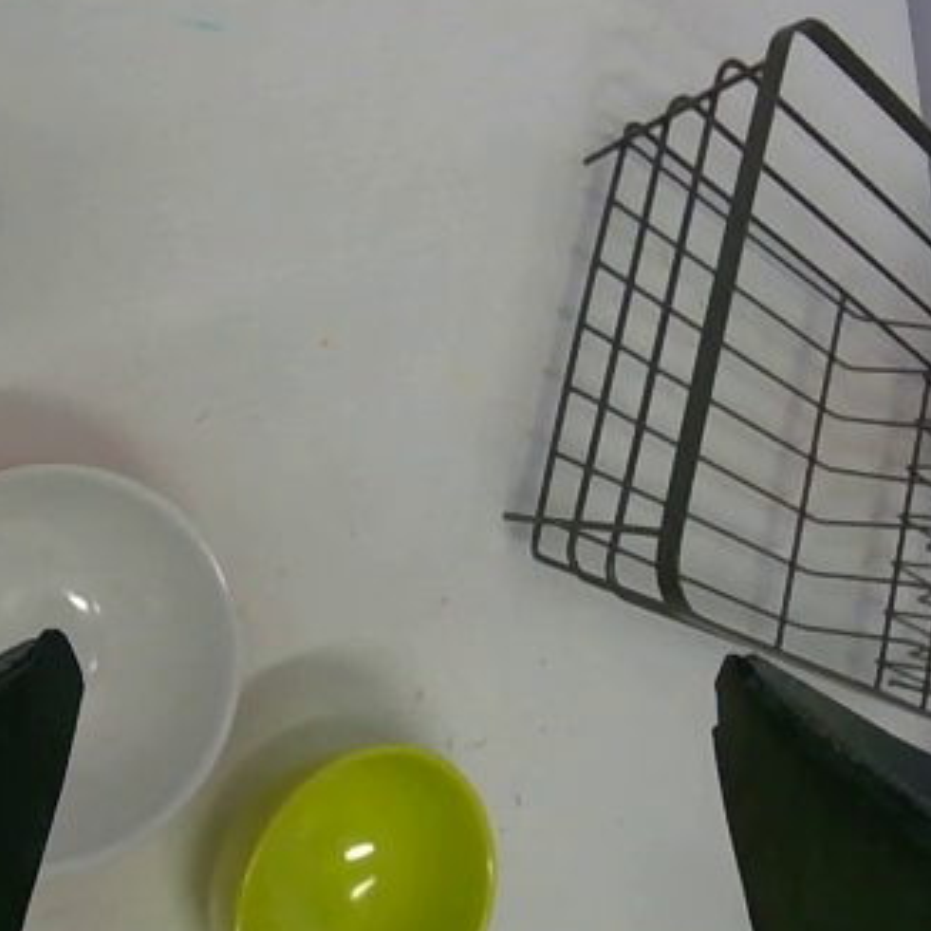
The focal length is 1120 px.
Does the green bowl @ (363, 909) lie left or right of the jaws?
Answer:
Easy: left.
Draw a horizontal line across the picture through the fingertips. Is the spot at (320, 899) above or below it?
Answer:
The spot at (320, 899) appears below the fingertips in the picture.
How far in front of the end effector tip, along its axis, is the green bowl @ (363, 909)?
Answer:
Approx. 8.2 centimetres.
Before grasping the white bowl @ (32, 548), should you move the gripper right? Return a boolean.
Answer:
False
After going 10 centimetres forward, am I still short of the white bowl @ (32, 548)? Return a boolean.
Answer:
True
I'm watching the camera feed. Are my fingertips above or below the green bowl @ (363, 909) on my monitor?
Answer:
In the picture, the fingertips are above the green bowl @ (363, 909).
